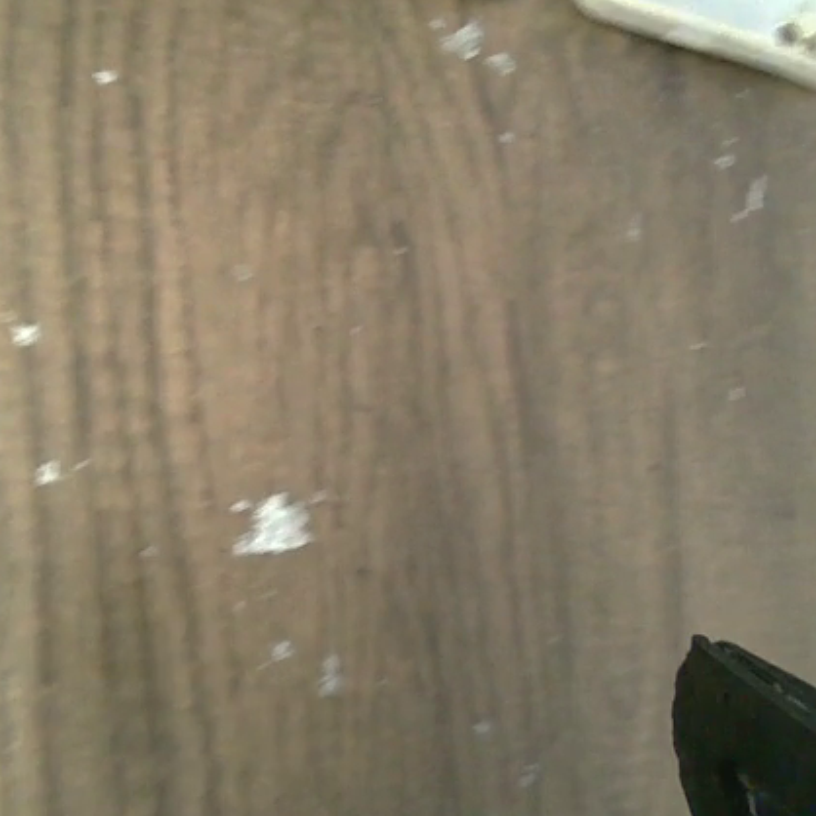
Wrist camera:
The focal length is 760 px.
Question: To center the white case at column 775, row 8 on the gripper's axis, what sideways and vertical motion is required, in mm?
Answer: 183 mm right; 91 mm up

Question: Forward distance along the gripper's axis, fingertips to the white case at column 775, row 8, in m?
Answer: 0.273 m

